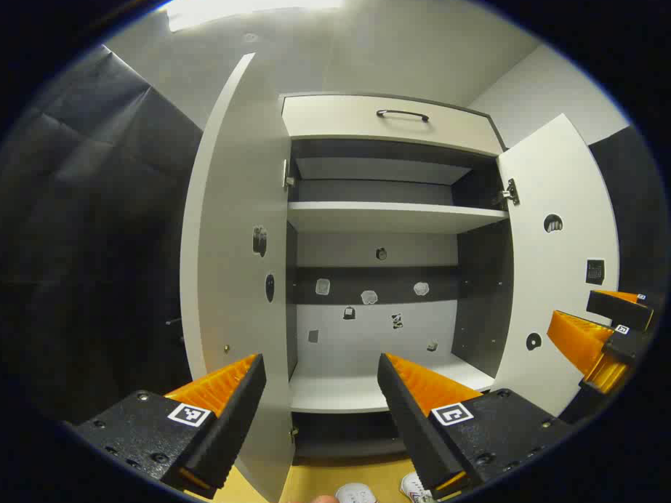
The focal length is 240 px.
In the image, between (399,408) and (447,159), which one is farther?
(447,159)

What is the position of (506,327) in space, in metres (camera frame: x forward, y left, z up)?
(0.389, -0.383, -0.189)

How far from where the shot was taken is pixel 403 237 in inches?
25.28

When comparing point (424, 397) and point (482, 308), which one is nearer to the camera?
point (424, 397)

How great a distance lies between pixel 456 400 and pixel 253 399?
108 millimetres

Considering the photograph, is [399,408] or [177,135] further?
[177,135]

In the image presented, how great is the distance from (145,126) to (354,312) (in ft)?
3.11

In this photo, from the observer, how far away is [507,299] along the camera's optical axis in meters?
0.40

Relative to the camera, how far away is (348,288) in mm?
624

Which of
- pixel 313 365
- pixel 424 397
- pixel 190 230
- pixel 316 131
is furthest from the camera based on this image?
pixel 313 365

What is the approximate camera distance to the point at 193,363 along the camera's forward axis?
122 mm

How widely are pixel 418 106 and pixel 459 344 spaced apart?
73.7 cm

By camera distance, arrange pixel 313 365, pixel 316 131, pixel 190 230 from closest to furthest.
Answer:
pixel 190 230
pixel 316 131
pixel 313 365

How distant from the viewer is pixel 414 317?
0.63 meters

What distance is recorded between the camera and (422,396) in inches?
3.40

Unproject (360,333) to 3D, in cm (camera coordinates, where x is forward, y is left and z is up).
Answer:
(61.9, -7.4, -26.2)

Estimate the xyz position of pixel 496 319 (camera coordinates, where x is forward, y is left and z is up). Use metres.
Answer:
(0.430, -0.382, -0.178)

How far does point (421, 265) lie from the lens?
641mm

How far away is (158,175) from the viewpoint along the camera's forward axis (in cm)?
57.4

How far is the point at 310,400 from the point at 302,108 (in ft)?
2.35

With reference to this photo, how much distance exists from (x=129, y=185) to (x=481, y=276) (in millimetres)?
1023

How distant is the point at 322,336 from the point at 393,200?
1.591 feet

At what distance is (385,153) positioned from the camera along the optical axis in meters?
0.47
